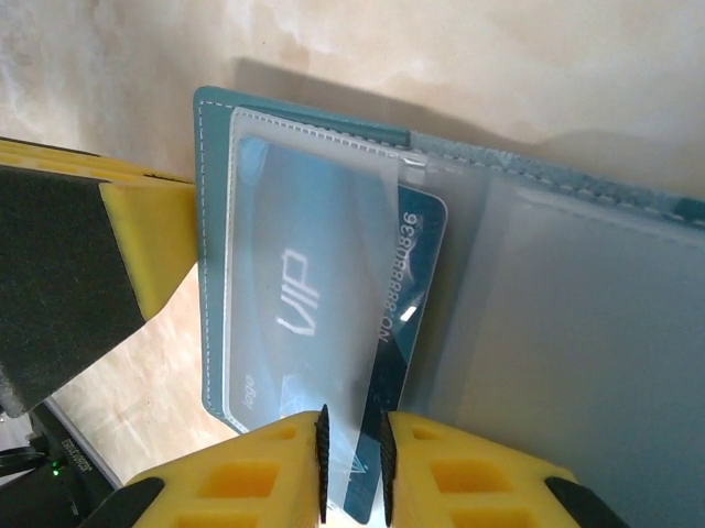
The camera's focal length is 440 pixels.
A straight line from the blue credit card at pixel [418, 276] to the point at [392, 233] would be 0.9 cm long.
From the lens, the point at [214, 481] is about 6.7 cm away.
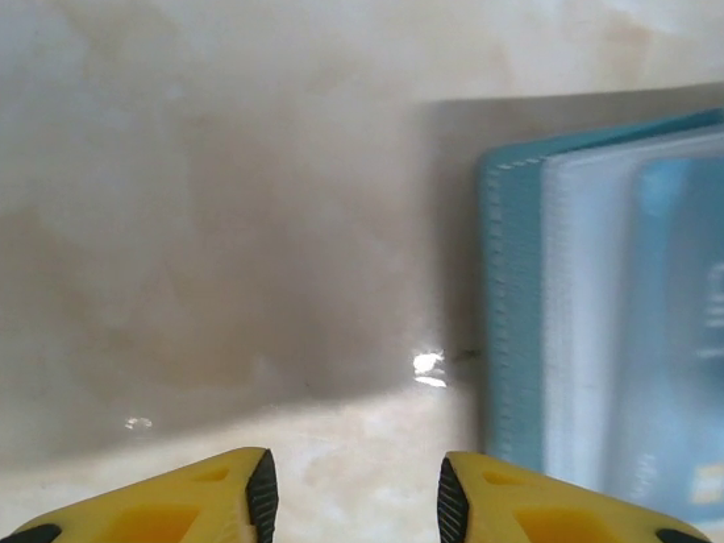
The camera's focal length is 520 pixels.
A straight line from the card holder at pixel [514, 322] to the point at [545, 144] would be 3.6 cm long.
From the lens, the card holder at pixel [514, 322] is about 10.7 cm away.
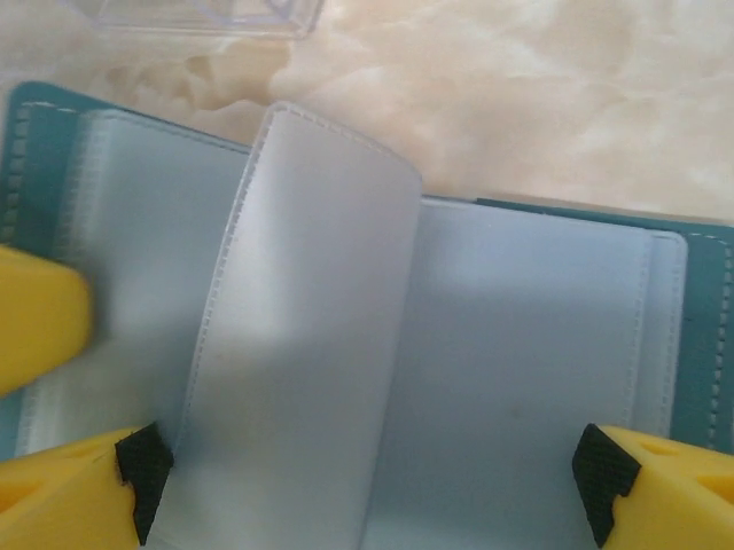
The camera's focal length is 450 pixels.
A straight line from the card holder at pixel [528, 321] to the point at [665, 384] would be 3.2 cm long.
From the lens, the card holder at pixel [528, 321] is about 10.7 cm away.
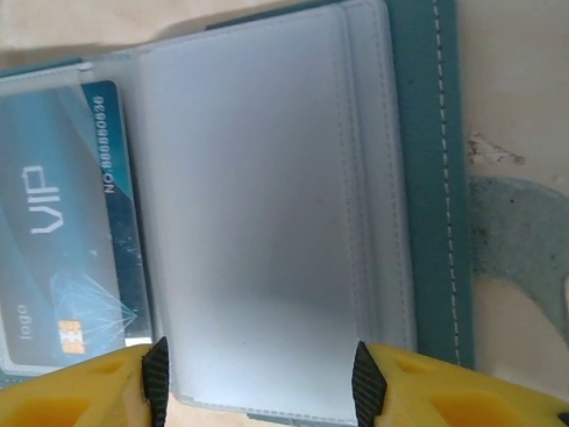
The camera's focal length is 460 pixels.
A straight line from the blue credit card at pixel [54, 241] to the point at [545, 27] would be 13.4 cm long.
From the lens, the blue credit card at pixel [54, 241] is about 13.3 cm away.
